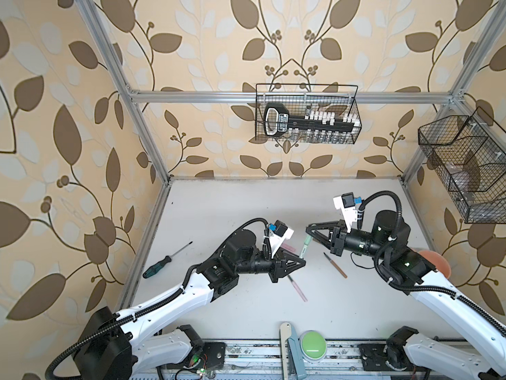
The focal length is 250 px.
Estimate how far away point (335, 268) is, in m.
0.935
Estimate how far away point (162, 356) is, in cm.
55.1
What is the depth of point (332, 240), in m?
0.618
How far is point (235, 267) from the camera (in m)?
0.586
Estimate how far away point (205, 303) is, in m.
0.548
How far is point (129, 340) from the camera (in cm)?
41.5
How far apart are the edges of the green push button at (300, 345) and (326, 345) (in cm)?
7.7
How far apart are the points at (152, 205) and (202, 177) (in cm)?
26.4
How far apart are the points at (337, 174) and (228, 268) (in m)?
0.828
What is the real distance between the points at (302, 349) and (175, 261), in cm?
55.1
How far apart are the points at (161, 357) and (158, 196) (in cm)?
82.5
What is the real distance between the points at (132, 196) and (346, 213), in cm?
82.8
